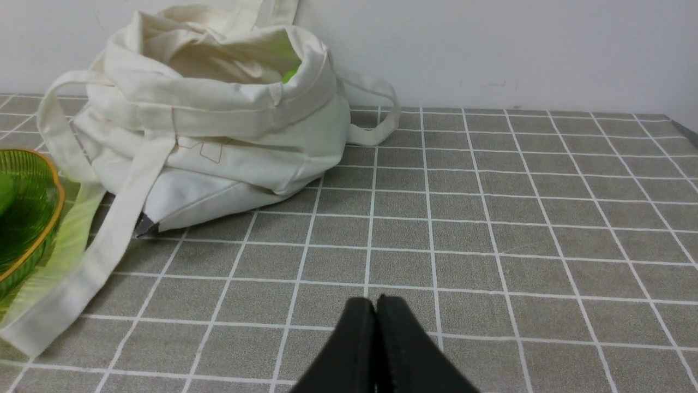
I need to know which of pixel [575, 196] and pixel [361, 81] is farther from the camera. Pixel [361, 81].
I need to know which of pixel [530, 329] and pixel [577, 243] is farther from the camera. Pixel [577, 243].
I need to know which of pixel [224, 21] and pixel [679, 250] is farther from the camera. Pixel [224, 21].
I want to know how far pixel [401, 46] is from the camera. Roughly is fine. 52 centimetres.
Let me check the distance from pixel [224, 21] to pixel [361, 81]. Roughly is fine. 16 centimetres.
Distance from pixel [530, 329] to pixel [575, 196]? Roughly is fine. 36 centimetres.
